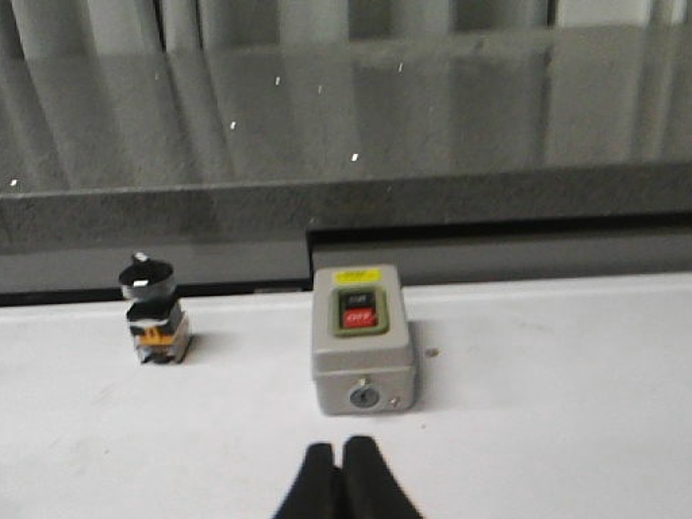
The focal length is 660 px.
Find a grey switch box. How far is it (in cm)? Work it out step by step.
Position in the image: (364, 371)
Endpoints: (312, 342), (409, 337)
Span in pixels = √((409 - 312)² + (342 - 337)²) = 97 px
Actual span ≈ 5.7 cm
Distance = focal length · actual span / span in pixels = 660 · 5.7 / 97 = 38.8 cm
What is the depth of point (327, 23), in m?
1.035
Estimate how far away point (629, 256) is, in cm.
53.9
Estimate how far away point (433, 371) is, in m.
0.439
